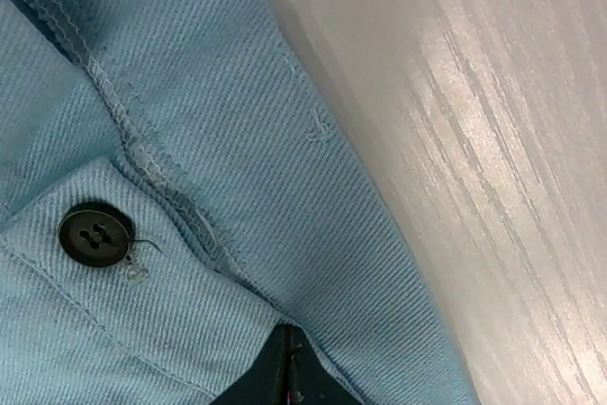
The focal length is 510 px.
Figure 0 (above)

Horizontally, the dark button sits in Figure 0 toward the left.
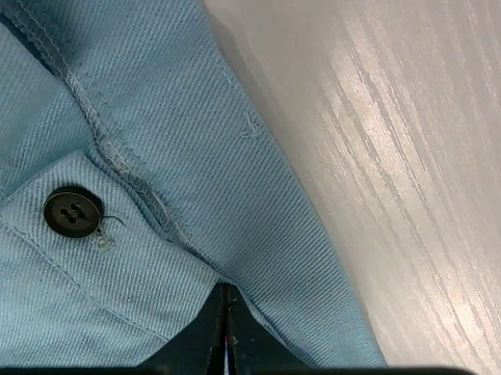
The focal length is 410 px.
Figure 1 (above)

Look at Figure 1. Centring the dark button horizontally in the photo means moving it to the right.
